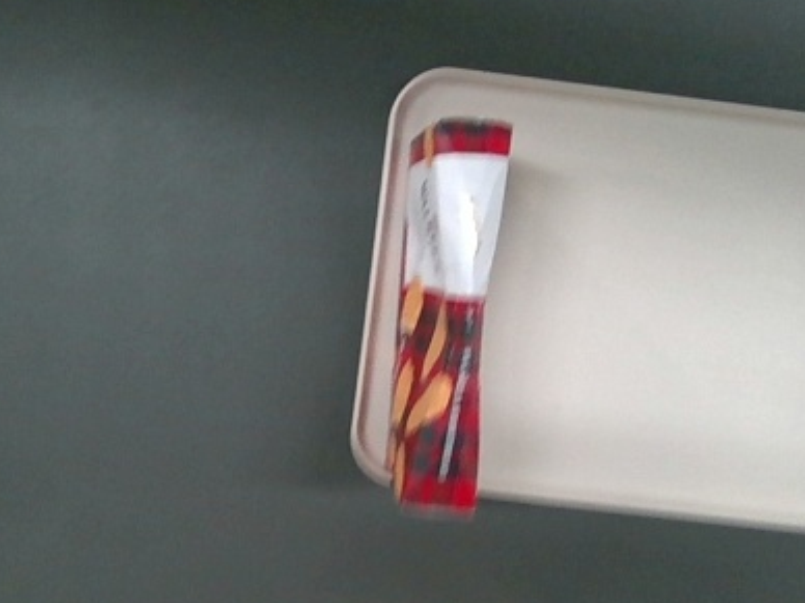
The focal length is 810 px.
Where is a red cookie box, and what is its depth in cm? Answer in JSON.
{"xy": [447, 347], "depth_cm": 43.2}
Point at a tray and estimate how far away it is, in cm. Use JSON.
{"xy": [706, 328], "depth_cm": 52.6}
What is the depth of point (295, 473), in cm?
54.3
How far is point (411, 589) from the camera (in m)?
0.555
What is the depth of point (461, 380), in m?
0.425
